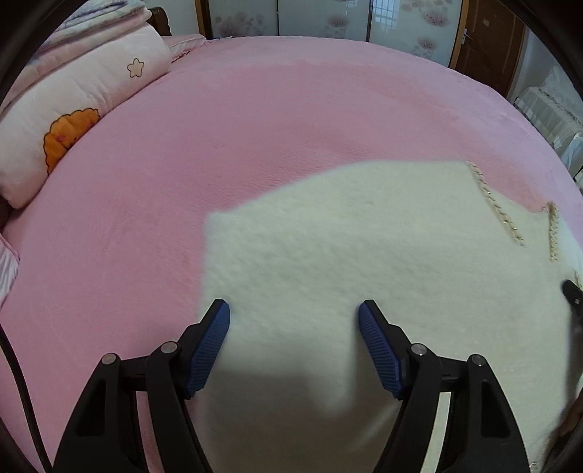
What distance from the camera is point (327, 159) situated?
0.584ft

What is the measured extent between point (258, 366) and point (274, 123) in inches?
8.80

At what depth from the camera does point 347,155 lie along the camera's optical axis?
18.1cm

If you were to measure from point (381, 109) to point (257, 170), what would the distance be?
0.203 meters

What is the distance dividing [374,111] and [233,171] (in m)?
0.200

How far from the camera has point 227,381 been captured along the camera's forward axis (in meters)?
0.094

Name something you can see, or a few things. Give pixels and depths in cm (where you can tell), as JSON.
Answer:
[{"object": "cream coat", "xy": [364, 254], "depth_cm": 12.4}, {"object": "pink bed", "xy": [255, 120], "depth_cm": 22.1}, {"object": "pillow", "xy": [73, 109]}]

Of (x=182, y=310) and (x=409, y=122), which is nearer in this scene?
(x=182, y=310)

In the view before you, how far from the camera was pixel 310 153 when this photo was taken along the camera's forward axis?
184 millimetres

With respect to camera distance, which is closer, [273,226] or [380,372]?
[380,372]

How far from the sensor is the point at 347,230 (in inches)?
5.26

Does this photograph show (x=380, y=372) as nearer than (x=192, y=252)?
Yes

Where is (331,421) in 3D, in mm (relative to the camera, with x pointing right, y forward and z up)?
(20, 82, -83)

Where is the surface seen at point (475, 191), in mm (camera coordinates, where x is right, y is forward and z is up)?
(173, 152, 52)

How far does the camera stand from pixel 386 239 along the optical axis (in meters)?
0.130

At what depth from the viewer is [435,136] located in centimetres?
21.1

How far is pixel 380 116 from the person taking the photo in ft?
0.747

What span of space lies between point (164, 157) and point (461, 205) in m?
0.282
